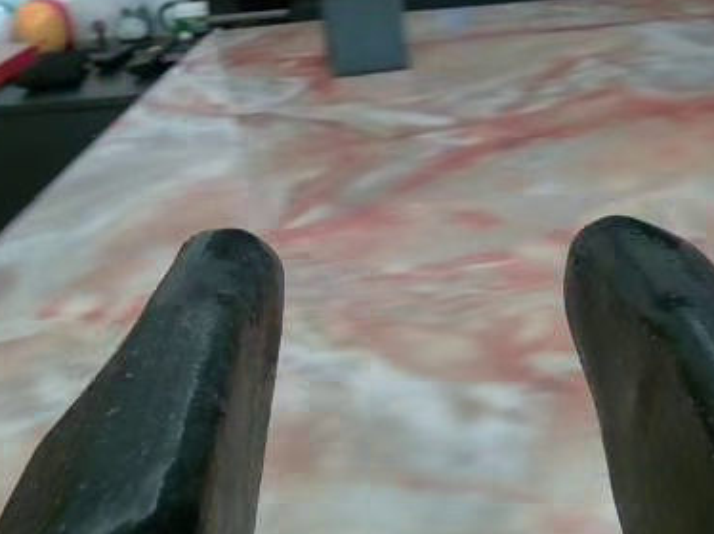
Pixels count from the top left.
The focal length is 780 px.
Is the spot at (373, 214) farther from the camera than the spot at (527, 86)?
no
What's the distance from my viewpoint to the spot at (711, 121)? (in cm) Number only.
45.1
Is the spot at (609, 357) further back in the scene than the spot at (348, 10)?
no
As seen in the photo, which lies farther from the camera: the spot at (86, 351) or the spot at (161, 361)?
spot at (86, 351)
